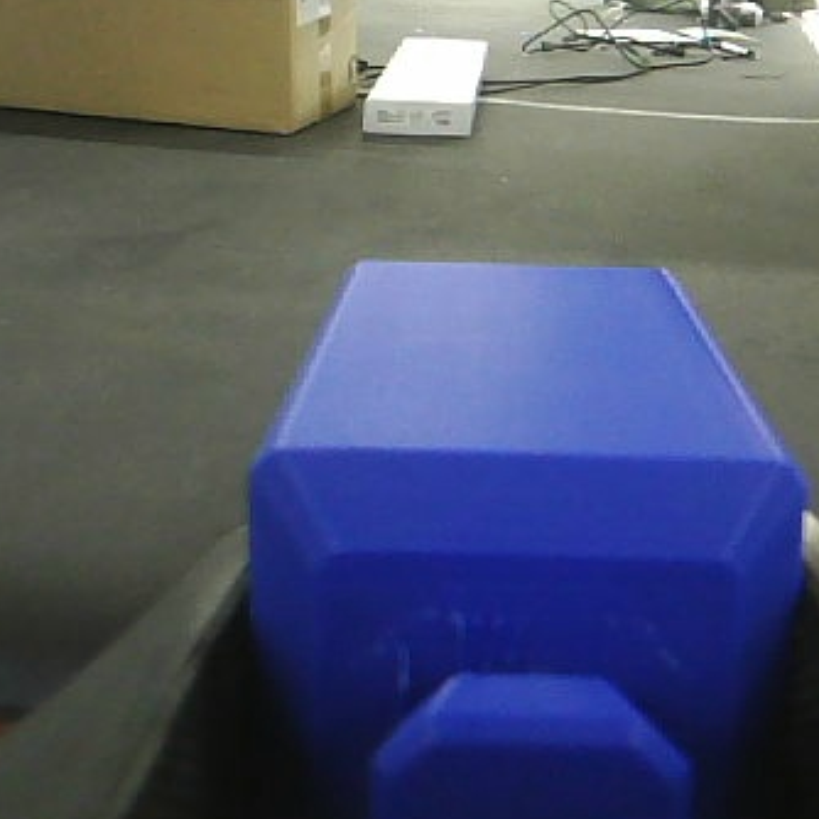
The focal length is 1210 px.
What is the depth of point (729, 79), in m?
2.111
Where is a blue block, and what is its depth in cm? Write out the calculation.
Location: (511, 422)
Edge pixels: (251, 598), (798, 598)
Span in pixels = 798 - 251 = 547 px
Actual span ≈ 4.5 cm
Depth = focal length · actual span / span in pixels = 1210 · 4.5 / 547 = 10.0 cm
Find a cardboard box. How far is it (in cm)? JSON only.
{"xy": [128, 15], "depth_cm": 151.6}
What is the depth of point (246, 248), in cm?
107.9
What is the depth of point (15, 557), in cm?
61.4
